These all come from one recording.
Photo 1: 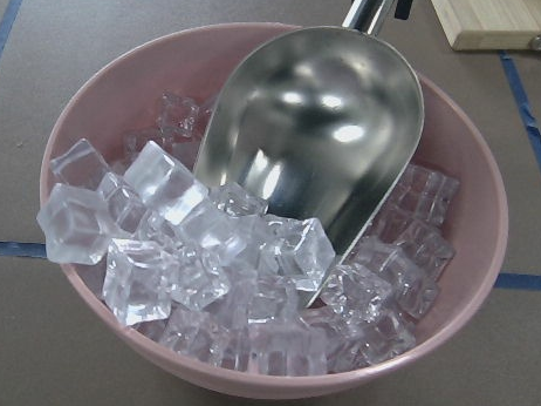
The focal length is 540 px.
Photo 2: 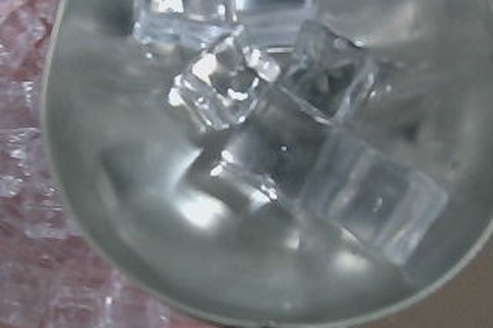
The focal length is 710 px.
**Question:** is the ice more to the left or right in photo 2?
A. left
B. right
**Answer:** B

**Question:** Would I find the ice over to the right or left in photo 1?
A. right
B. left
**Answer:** B

